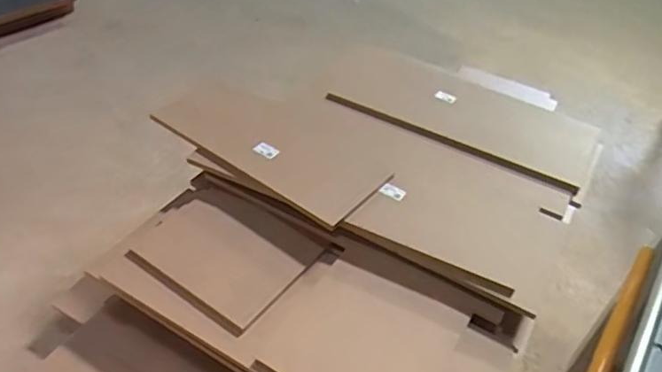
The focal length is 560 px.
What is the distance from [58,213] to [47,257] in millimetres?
179

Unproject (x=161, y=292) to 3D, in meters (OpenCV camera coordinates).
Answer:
(-0.385, 0.243, 1.263)

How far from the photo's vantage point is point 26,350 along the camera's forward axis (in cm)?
171.5

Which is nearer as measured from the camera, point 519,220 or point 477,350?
point 477,350

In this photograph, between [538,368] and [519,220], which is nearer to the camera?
[519,220]

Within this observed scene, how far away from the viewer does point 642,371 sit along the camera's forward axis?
61.2cm

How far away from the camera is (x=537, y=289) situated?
4.504 feet

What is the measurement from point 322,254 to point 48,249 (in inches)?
56.98

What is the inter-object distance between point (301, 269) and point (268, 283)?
8.7 cm

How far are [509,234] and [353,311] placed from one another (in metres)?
0.47

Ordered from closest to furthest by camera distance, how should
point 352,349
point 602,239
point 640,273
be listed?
1. point 640,273
2. point 352,349
3. point 602,239

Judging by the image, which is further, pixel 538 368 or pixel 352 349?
pixel 538 368

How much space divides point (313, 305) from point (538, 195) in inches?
25.62

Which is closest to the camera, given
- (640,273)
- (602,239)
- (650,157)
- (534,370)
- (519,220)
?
(640,273)

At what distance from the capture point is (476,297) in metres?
1.23

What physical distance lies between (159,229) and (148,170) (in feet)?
3.44

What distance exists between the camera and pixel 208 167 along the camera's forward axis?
1461 mm

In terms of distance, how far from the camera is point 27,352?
171.8 cm

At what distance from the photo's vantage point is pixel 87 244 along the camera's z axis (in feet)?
7.50

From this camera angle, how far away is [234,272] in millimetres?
1272

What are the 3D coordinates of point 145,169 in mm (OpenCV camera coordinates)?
(-775, -68, 2326)

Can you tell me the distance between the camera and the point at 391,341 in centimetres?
116.8

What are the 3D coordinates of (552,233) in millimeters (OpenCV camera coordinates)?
(560, 120, 1406)
